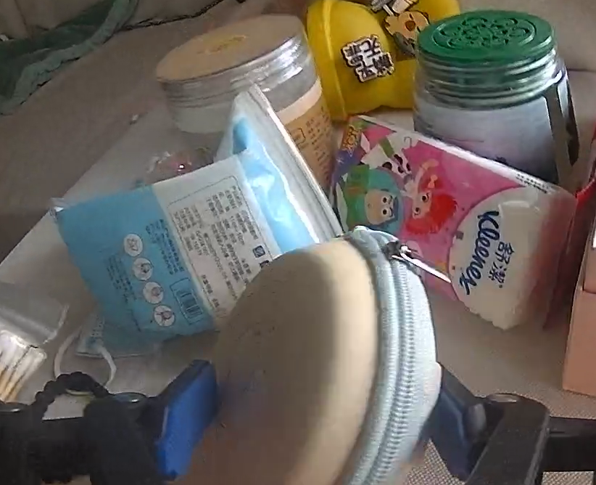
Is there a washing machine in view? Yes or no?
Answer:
No.
What is the distance between the camera and the green-lidded jar? Report lengths in cm.
Answer:
20.6 centimeters.
Pixel 538,296 nearer to the lens than pixel 356,414? Yes or no?
Answer:
No.
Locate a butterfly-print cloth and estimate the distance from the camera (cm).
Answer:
Not in frame.
I'd like the distance from the camera to the yellow toy. Report lengths in cm.
Answer:
30.3 centimeters.
